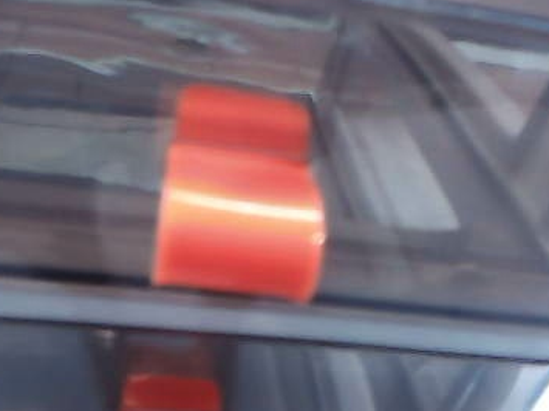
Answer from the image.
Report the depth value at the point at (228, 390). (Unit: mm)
The distance between the lens and the point at (228, 390) is 101 millimetres.

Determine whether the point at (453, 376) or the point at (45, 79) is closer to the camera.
Comparing the point at (453, 376) and the point at (45, 79), the smaller distance from the camera belongs to the point at (45, 79).

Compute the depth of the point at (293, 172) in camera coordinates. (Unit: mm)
The camera is separated from the point at (293, 172) by 77 millimetres.

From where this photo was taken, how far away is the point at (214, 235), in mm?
The camera is separated from the point at (214, 235) by 69 millimetres.

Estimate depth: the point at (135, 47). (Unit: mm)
The point at (135, 47) lies at roughly 74 millimetres from the camera.

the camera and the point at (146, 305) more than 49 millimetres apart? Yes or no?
yes

